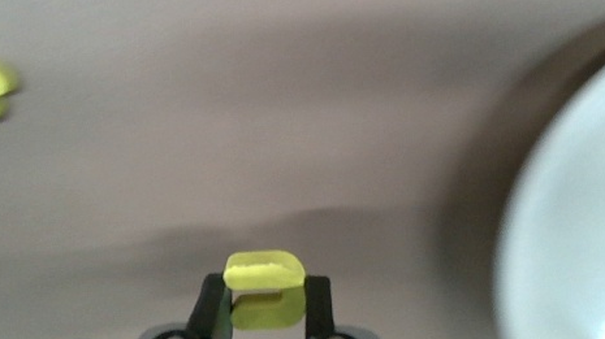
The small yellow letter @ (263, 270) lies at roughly 15 centimetres from the camera.
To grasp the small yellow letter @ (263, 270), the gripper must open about 2 centimetres.
